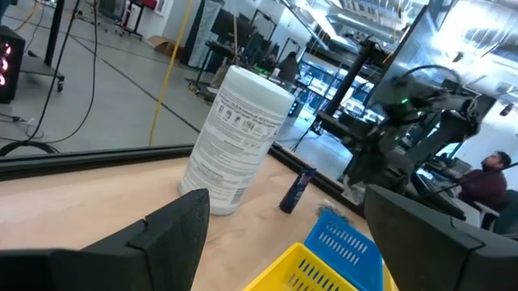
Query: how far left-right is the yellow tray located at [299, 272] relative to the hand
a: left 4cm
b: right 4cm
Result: b: right 4cm
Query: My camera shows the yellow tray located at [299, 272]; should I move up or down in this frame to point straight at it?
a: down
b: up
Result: a: down
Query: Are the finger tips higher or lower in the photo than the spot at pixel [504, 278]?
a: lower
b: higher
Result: b: higher
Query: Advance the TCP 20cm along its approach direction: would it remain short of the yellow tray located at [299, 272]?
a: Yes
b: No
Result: b: No
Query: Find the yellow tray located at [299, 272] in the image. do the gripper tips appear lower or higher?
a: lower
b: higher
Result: b: higher
